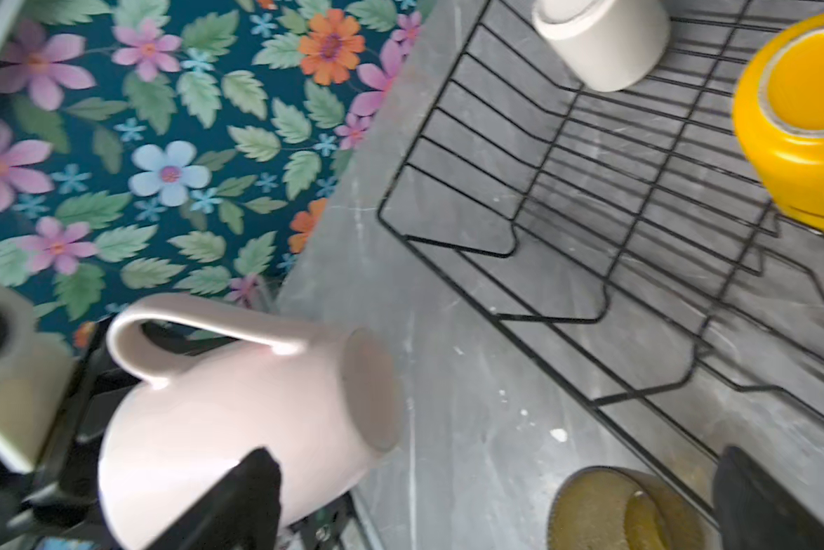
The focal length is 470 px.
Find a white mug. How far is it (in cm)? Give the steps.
Location: (602, 20)
Endpoints: (534, 3), (665, 9)
Size in pixels = sqrt((665 - 534)^2 + (9 - 3)^2) = 131 px
Physical size ≈ 10.0 cm
Distance from the camera = focal length * physical size / size in pixels = 470 * 10.0 / 131 = 35.9 cm
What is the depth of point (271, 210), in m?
0.73
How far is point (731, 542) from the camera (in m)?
0.09
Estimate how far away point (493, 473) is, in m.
0.39
